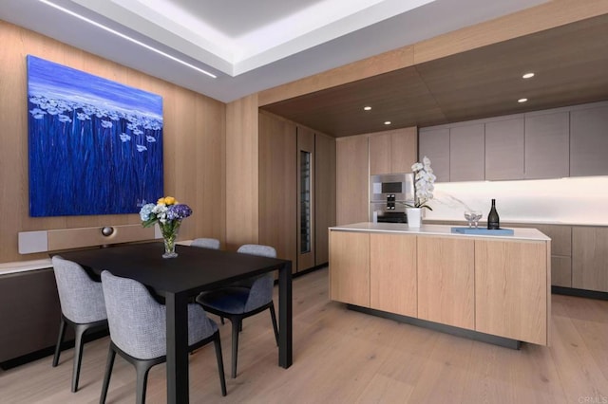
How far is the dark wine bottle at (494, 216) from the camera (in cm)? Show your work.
Opposite edges: (493, 198), (493, 229)
Physical span ≈ 27.5 cm
Span in pixels = 229 − 198 = 31 px
Focal length ≈ 280 px
Distance = focal length × physical span ÷ span in pixels = 280 × 27.5 ÷ 31 = 248.4 cm
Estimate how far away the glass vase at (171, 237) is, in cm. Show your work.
Opposite edges: (170, 221), (173, 258)
Physical span ≈ 29.7 cm
Span in pixels = √((173 − 170)² + (258 − 221)²) = 37 px
Distance = focal length × physical span ÷ span in pixels = 280 × 29.7 ÷ 37 = 224.8 cm
